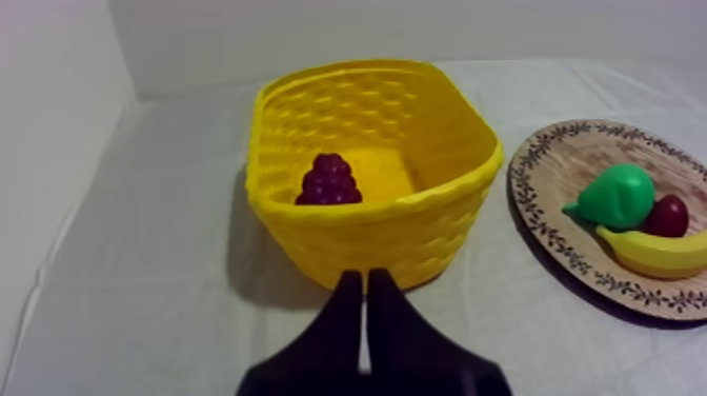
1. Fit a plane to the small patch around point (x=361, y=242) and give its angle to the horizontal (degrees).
85
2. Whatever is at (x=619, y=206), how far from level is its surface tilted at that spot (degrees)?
73
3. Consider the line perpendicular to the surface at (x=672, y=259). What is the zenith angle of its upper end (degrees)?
55
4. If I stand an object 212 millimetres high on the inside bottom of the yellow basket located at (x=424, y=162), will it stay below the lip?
Nope.
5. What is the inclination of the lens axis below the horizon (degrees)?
42
